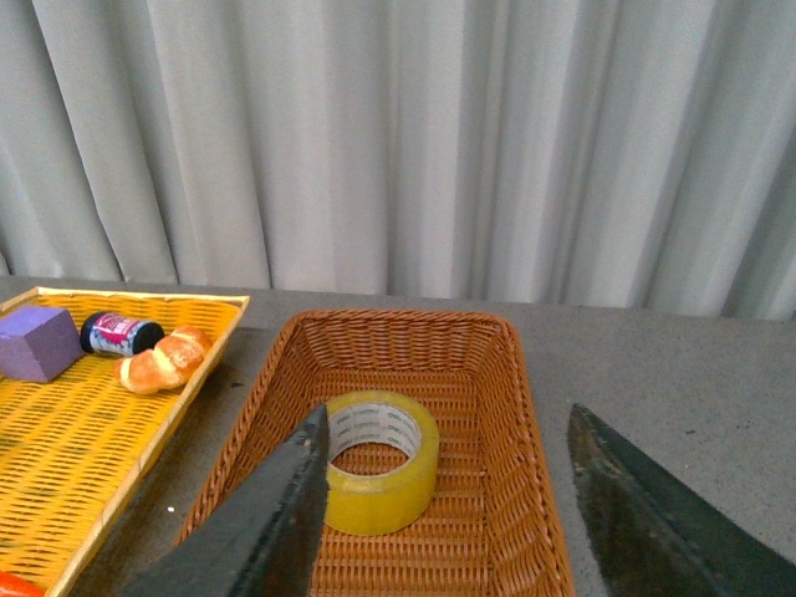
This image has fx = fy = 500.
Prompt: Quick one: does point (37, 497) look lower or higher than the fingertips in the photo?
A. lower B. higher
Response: A.

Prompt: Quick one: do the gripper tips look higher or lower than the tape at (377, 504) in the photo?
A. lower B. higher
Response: B.

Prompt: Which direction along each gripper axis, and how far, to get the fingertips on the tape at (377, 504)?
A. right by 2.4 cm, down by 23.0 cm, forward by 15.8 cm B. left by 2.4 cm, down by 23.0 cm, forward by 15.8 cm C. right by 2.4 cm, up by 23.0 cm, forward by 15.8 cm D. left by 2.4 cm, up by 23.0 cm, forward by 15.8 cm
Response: B.

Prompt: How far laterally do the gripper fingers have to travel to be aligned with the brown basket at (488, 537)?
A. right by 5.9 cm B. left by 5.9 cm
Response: A.

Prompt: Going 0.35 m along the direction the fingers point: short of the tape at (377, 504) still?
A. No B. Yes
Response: A.

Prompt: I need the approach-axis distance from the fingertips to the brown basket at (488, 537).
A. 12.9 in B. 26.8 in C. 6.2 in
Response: C.

